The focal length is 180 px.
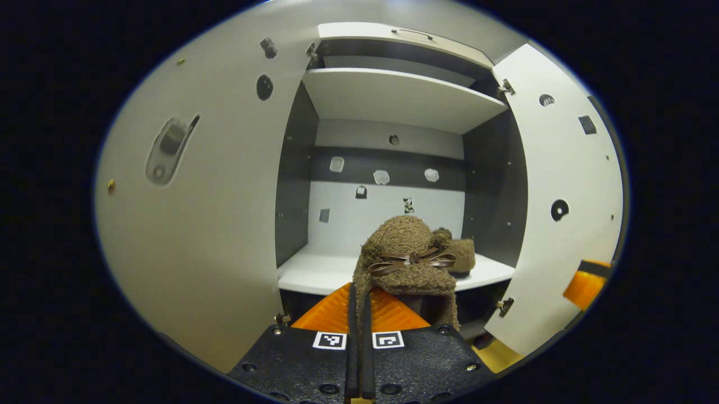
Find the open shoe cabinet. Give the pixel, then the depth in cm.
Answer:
(393, 101), 38.5 cm

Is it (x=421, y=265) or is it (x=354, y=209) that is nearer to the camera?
(x=421, y=265)

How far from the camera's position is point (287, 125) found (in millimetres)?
278

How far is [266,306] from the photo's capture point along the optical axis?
7.46 inches

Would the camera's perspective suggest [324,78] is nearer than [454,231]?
Yes

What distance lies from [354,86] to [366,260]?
16.03 inches

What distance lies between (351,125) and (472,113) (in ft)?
1.215

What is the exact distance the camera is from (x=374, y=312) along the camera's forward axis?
9.4 cm

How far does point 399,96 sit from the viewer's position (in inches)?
14.06

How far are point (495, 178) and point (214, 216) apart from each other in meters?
0.552

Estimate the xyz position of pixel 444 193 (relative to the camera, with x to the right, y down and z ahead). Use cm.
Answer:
(27.7, -4.3, 53.0)

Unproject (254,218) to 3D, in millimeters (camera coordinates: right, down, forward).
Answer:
(-120, 18, 181)

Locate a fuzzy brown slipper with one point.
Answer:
(407, 258)

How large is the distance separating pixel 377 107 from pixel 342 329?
1.718 ft

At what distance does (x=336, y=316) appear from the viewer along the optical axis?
8.8 centimetres

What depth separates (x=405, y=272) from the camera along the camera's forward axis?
0.122m

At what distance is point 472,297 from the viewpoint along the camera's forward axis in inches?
14.94

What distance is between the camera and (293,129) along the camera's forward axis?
31.4 centimetres

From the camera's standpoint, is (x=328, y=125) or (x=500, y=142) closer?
(x=500, y=142)
